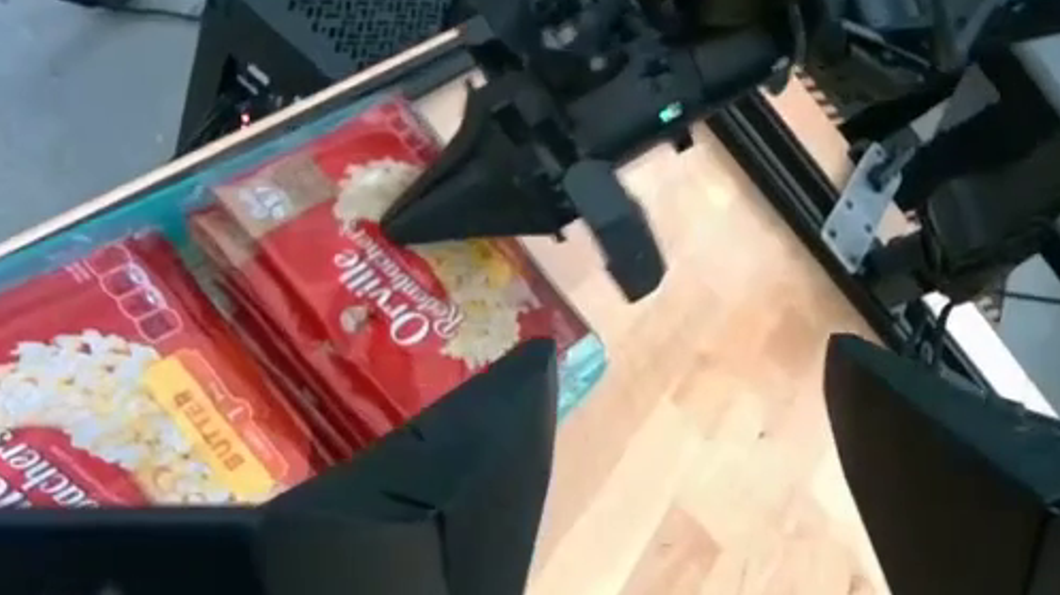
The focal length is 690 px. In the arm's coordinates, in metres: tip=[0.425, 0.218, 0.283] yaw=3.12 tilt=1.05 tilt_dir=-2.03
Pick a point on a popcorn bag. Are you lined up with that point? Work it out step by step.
Popcorn bag: at (116, 408)
Spot straight below the gripper: (279, 570)
Error right in the picture ≈ -0.079 m
Error up in the picture ≈ 0.037 m
Picture right, in the arm's axes = (cos(yaw), sin(yaw)) = (cos(3.12), sin(3.12)) = (-1.000, 0.022)
Picture up, in the arm's axes = (-sin(yaw), cos(yaw)) = (-0.022, -1.000)
Move = error right × picture right + error up × picture up = -0.079 × (-1.000, 0.022) + 0.037 × (-0.022, -1.000) = (0.078, -0.039) m
Goal = tip + move = (0.425, 0.218) + (0.078, -0.039) = (0.503, 0.179) m
Distance to move = √(0.078² + (-0.039)²) = 0.087 m
Lined up (within 0.02 m)? 0.087 ≥ 0.02, so no
